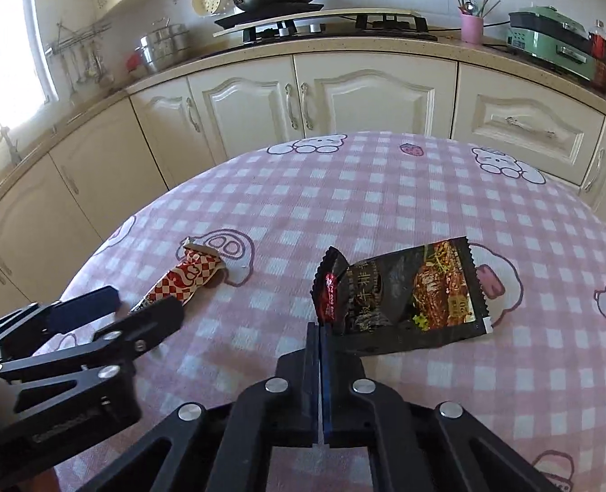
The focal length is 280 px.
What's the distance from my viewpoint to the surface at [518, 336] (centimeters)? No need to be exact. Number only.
11
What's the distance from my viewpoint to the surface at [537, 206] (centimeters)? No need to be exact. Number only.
17
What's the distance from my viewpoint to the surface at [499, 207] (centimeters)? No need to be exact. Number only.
17
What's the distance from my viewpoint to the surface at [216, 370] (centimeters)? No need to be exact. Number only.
13
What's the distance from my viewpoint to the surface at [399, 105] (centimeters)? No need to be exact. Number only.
60
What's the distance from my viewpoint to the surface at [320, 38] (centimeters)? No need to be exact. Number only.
54
